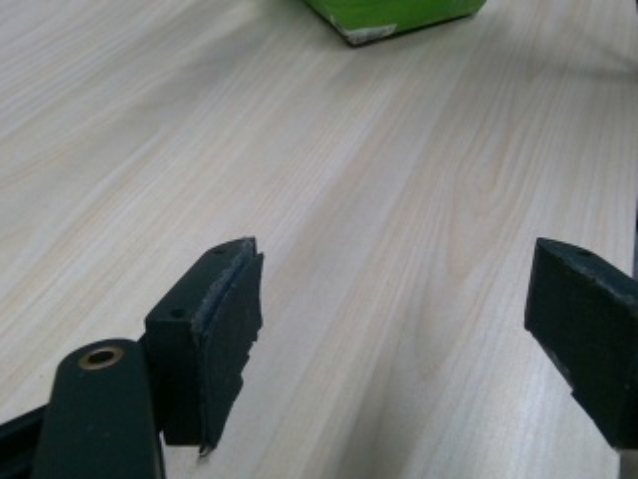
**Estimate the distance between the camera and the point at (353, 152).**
It's roughly 21.5cm from the lens.

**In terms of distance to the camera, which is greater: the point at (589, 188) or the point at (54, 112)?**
The point at (54, 112) is the more distant one.

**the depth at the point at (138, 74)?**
Looks like 25.1cm.

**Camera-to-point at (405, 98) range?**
Its depth is about 24.0cm.

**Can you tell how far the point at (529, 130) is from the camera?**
That's 22.4cm.

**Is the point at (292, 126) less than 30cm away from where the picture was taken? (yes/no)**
Yes.

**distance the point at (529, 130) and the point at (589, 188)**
Close to 4.6cm.

